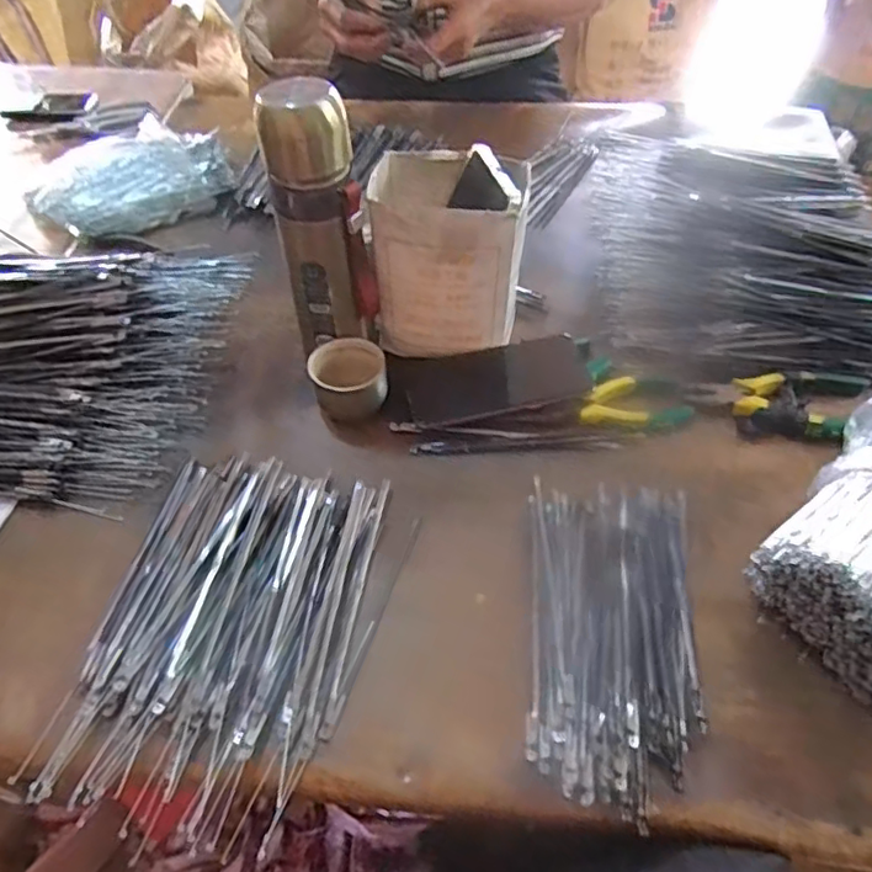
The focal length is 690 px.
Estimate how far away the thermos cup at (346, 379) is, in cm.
59.0
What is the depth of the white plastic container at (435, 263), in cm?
59.6
